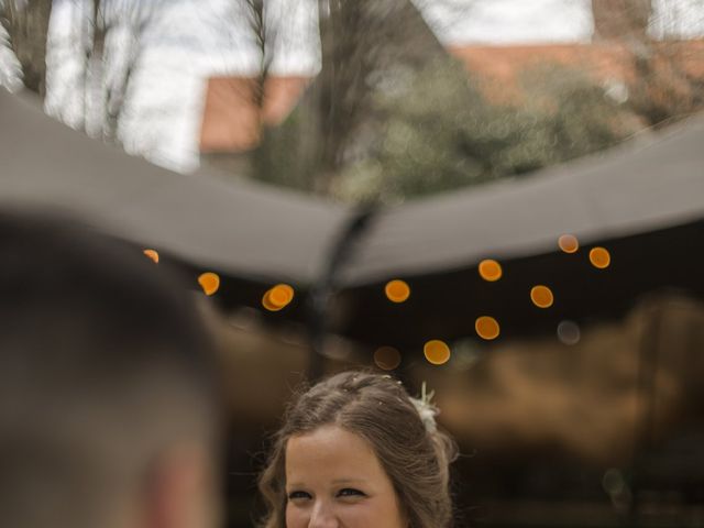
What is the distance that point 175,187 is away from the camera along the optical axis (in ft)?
16.3

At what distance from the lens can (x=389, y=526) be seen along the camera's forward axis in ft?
7.54

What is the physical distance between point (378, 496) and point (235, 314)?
3.83 meters

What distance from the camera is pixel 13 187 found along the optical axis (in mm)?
4371

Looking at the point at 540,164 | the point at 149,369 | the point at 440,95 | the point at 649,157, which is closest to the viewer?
the point at 149,369

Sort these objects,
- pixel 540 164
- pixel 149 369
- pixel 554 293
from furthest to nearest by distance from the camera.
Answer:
pixel 540 164 → pixel 554 293 → pixel 149 369

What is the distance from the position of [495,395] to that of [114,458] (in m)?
6.26

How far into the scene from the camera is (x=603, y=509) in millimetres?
7914

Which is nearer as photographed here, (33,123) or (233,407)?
(33,123)

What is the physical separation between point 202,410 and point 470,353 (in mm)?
6851

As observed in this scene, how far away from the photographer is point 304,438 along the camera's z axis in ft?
7.87

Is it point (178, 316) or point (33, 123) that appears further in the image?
point (33, 123)

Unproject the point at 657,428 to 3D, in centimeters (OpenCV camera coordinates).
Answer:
(166, 90, 604)

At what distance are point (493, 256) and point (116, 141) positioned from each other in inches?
185

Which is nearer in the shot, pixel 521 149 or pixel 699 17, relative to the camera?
pixel 699 17

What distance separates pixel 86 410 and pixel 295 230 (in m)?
4.52

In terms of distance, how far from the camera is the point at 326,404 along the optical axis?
2.50 m

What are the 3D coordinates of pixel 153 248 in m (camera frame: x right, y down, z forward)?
(-0.80, -0.06, 4.47)

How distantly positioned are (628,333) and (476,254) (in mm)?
1895

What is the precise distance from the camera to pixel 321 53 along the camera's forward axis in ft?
33.1

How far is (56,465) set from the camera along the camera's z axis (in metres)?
0.54

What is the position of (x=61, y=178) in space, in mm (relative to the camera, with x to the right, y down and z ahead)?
(-1219, -357, 4645)

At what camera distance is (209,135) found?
16609 mm
